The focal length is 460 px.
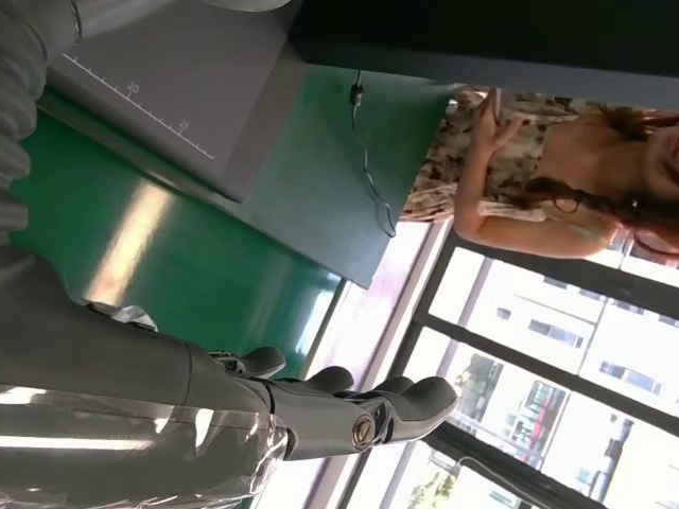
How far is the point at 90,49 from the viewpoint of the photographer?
9.79 inches

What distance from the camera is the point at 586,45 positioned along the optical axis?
0.253 metres

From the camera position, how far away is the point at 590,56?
25.1 cm

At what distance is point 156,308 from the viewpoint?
41.7 centimetres

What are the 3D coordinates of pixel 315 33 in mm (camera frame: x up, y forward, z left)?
(167, 346, 18)

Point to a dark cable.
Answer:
(367, 159)

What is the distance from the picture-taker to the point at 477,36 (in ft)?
0.932

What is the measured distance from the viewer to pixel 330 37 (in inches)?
13.32

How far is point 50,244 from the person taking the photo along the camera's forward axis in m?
0.319

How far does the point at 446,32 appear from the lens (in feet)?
0.970
